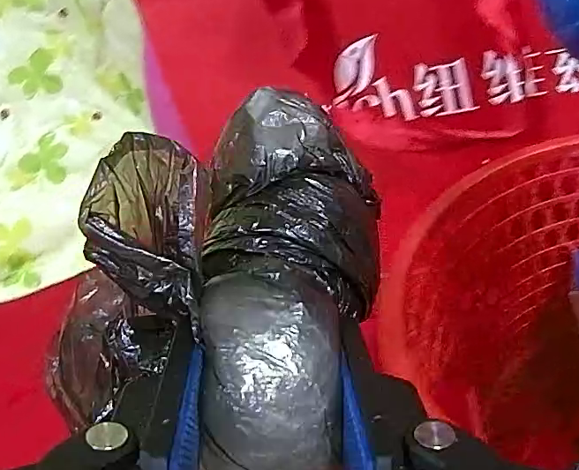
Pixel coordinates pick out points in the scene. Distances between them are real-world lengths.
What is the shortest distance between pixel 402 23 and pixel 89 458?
305mm

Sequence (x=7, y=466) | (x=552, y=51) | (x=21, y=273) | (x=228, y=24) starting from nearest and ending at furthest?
(x=552, y=51), (x=228, y=24), (x=7, y=466), (x=21, y=273)

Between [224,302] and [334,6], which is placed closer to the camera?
[224,302]

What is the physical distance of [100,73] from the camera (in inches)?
35.49

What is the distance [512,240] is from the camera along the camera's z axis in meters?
0.32

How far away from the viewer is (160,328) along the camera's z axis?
11.1 cm

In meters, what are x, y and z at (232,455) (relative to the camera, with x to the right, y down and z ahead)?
(-0.010, 0.041, 0.095)

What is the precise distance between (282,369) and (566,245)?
0.955 ft

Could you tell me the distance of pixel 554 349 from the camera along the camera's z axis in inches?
12.44

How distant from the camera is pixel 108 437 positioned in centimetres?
7.6

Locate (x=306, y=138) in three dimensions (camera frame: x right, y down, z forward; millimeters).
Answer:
(5, -26, 143)

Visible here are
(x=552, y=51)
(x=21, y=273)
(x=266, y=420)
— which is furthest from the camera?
(x=21, y=273)

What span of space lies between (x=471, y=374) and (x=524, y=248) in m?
0.09

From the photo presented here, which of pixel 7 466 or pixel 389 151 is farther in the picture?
pixel 7 466

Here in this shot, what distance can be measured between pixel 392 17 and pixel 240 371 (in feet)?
0.90

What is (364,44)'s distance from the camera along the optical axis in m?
0.33

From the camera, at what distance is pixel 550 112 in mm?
313

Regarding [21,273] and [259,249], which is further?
[21,273]

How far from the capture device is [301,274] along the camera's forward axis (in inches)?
4.74

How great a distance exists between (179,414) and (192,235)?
0.140 ft

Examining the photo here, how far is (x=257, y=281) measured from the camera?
114 mm

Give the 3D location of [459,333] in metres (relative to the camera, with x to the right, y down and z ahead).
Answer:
(0.100, 0.059, 0.304)

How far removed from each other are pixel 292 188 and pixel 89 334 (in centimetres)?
6.1
